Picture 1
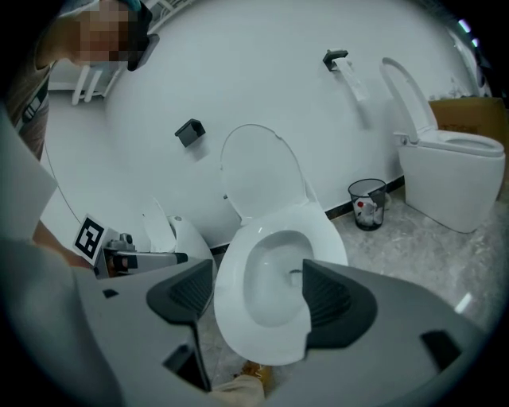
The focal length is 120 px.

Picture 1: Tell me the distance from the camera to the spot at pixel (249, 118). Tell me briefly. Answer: Estimated at 26.3 inches.
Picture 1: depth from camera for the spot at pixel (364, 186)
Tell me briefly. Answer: 25.5 inches or so.
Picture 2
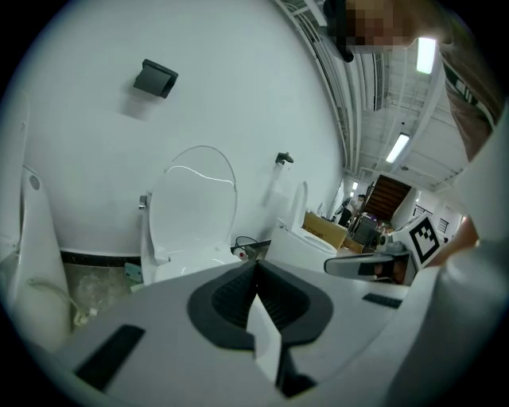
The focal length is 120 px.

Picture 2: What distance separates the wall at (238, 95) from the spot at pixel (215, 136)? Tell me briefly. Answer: That's roughly 12.6 inches.
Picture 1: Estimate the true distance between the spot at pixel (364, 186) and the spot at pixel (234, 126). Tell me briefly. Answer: Approximately 38.2 inches.
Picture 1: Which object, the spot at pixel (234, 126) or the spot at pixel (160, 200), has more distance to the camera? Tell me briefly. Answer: The spot at pixel (160, 200) sits farther back.
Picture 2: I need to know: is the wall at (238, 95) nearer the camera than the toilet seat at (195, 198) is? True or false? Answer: false
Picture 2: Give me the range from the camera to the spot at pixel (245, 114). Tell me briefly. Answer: The spot at pixel (245, 114) sits about 27.9 inches away.
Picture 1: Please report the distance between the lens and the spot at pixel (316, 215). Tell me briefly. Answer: Around 13.8 inches.
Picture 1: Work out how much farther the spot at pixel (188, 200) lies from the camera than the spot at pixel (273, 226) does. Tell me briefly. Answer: The spot at pixel (188, 200) sits 20.8 inches further back.
